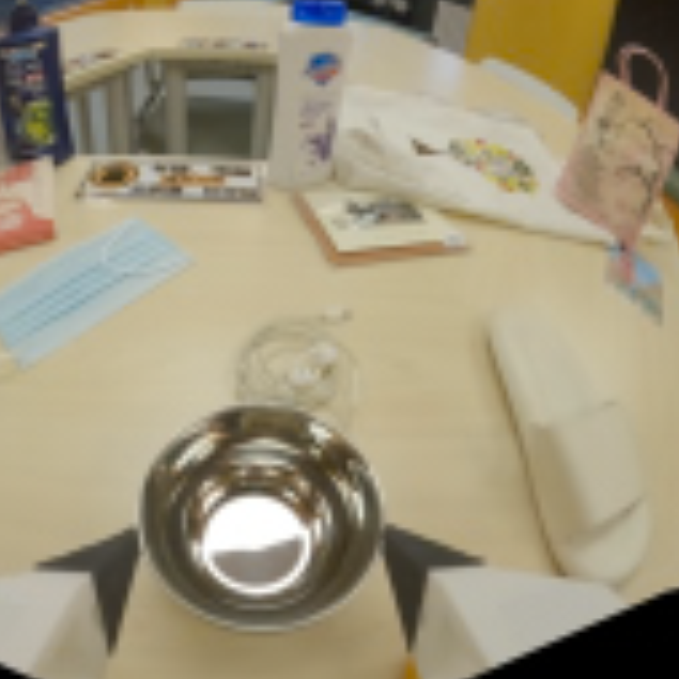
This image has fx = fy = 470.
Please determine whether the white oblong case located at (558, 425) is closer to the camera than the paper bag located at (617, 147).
yes
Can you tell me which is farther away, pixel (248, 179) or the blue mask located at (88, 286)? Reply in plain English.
Seen from the camera, of pixel (248, 179) and the blue mask located at (88, 286) the further one is pixel (248, 179).
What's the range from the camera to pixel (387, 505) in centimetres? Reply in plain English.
The camera depth at pixel (387, 505) is 27.0 centimeters.
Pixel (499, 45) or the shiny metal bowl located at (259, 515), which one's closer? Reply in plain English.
Measured from the camera, the closer of the shiny metal bowl located at (259, 515) and pixel (499, 45) is the shiny metal bowl located at (259, 515).
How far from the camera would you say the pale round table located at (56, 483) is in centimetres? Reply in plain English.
The camera sees the pale round table located at (56, 483) at a depth of 22.9 centimeters.
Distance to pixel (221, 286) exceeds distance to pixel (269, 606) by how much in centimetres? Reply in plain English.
Along the optical axis, pixel (221, 286) is offset behind pixel (269, 606) by 17.0 centimeters.
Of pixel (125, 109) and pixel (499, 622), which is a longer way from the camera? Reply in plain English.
Seen from the camera, of pixel (125, 109) and pixel (499, 622) the further one is pixel (125, 109).
